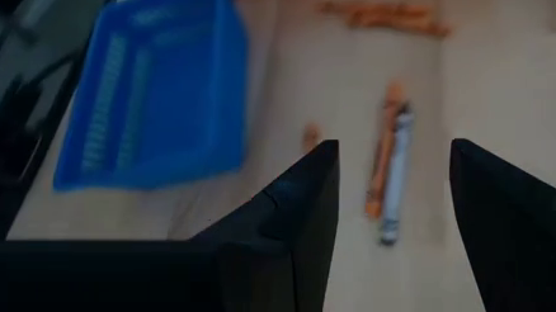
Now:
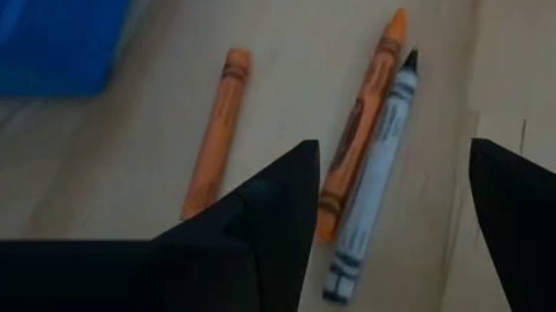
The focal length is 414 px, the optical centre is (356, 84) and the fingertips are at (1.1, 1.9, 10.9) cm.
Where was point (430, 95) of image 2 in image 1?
[420, 125]
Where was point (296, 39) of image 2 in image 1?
[340, 111]
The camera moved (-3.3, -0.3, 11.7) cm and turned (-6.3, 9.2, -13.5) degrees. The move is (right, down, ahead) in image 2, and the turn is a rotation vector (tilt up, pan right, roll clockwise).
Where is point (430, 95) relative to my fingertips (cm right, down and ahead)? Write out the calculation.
Same point in image 1: (420, 125)
Lens distortion: small
With the camera's turn undone = (420, 125) rotated by (6.3, -9.2, 13.5) degrees = (348, 85)
Disparity in x = 348 − 430 = -82 px
Pixels from centre = 348 − 356 = -8 px
Depth = (focal length × move right − pixels from centre × move ahead) / disparity = (414 × (-3.3) − (-8) × 11.7) / (-82) = (-1366.2 − (-93.6)) / (-82) = -1272.6 / (-82) = 15.5 cm
Right of the camera = (x − centre x) × depth / focal length = (430 − 356) × 15.5 / 414 = 2.8 cm
Down from the camera = (y − centre y) × depth / focal length = (95 − 84) × 15.5 / 414 = 0.4 cm
Offset = (right, down, depth) − fingertips = (2.8, 0.4, 15.5) − (1.1, 1.9, 10.9) = (1.7, -1.5, 4.6) cm
Between the fingers? no
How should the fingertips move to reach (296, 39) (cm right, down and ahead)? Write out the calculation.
Same point in image 1: (340, 111)
Lens distortion: small
With the camera's turn undone = (340, 111) rotated by (6.3, -9.2, 13.5) degrees = (272, 53)
Disparity in x = 272 − 296 = -24 px
Pixels from centre = 272 − 356 = -84 px
Depth = (focal length × move right − pixels from centre × move ahead) / disparity = (414 × (-3.3) − (-84) × 11.7) / (-24) = (-1366.2 − (-982.8)) / (-24) = -383.4 / (-24) = 16.0 cm
Right of the camera = (x − centre x) × depth / focal length = (296 − 356) × 16.0 / 414 = -2.3 cm
Down from the camera = (y − centre y) × depth / focal length = (39 − 84) × 16.0 / 414 = -1.7 cm
Offset = (right, down, depth) − fingertips = (-2.3, -1.7, 16.0) − (1.1, 1.9, 10.9) = (-3.4, -3.6, 5.1) cm
Between the fingers? no
